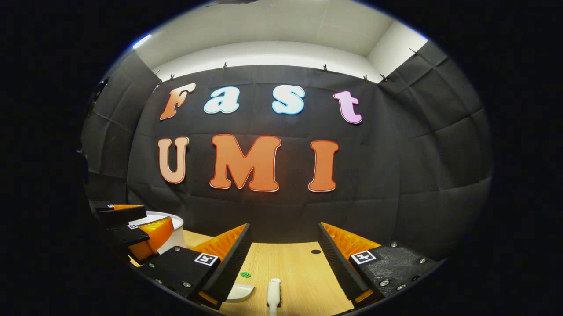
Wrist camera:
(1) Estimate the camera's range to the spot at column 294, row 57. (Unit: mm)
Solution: The camera is 747 mm from the spot at column 294, row 57.
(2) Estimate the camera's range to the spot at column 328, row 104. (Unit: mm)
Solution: The camera is 637 mm from the spot at column 328, row 104.
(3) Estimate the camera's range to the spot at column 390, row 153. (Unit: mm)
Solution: The camera is 609 mm from the spot at column 390, row 153.
